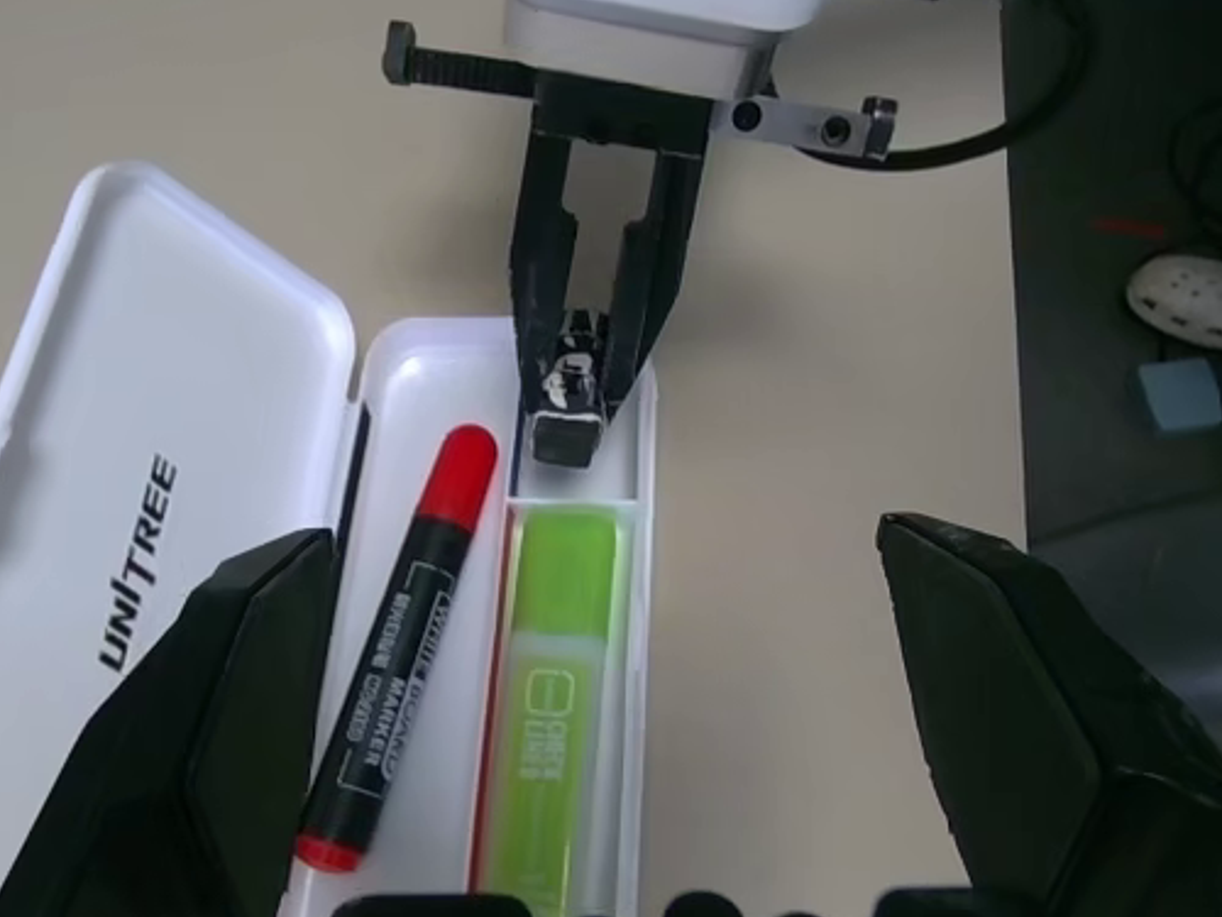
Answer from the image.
Q: One statement says the red-ended pen at (377, 715) is right of the image centre; another says it is left. Which should be accepted, the first or the second?
A. the first
B. the second
A: B
Q: Suppose the red-ended pen at (377, 715) slid a tiny bit left within the picture. Would its on-screen distance from the lid at (568, 544) grow?
A. yes
B. no
A: A
Q: Is the left half of the image free of the white case at (177, 346)?
A. yes
B. no
A: B
